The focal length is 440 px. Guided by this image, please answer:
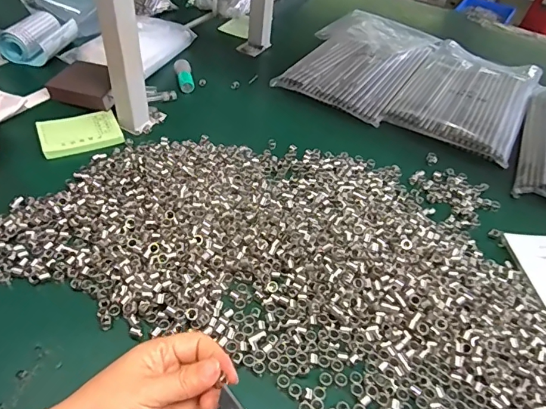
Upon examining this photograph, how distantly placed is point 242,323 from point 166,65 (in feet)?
1.603

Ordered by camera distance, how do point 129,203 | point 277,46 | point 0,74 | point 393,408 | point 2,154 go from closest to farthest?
1. point 393,408
2. point 129,203
3. point 2,154
4. point 0,74
5. point 277,46

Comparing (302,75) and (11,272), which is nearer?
(11,272)

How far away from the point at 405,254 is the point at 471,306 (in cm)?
7.7

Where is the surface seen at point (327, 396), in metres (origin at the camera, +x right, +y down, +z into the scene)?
(0.044, 0.153, 0.353)

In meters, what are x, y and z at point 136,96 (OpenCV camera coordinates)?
(-0.176, -0.139, 0.574)

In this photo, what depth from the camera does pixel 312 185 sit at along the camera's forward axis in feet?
1.782

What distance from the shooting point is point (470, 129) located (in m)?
0.658

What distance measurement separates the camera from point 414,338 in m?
0.397

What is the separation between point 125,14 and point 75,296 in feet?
1.031

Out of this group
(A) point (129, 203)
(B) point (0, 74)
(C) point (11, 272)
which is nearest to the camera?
(C) point (11, 272)

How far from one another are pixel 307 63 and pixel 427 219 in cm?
37.4

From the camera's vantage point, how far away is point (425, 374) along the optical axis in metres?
0.375

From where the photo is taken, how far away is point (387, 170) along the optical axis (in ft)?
1.890

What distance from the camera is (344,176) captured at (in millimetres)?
559

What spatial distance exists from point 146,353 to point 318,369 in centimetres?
14.6

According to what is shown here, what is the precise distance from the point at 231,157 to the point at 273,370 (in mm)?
278

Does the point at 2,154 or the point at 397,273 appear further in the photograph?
the point at 2,154

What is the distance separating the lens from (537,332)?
1.332 ft

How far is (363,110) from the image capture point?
68.0cm

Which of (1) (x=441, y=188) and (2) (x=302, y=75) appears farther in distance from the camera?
(2) (x=302, y=75)

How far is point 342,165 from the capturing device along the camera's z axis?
0.577 metres

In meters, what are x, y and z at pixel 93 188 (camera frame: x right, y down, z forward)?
(-0.201, -0.018, 0.494)
